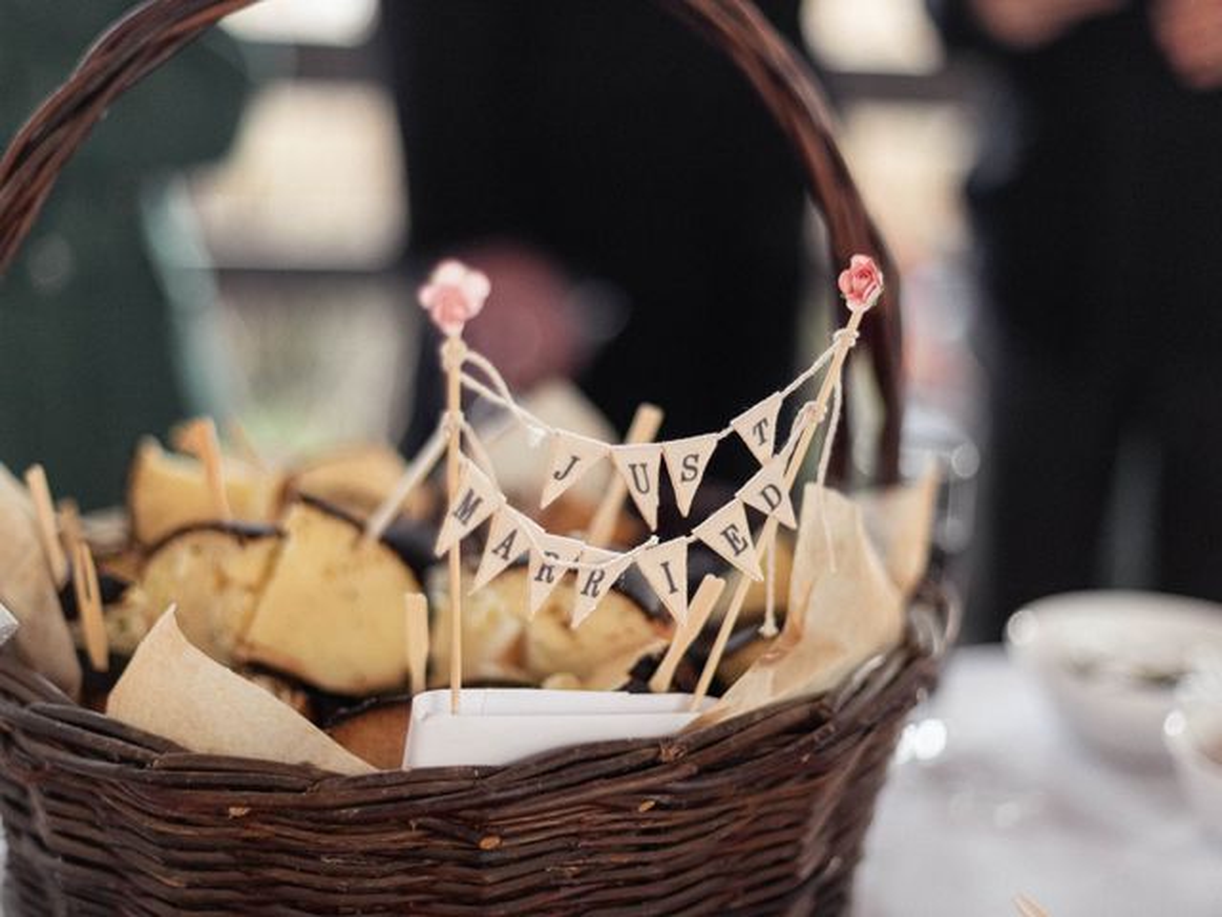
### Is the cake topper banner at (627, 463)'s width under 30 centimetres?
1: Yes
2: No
1

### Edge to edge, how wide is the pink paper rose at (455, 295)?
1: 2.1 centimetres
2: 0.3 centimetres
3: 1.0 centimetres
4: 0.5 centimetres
1

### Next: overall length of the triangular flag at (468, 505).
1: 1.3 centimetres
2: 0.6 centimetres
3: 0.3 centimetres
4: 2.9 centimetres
4

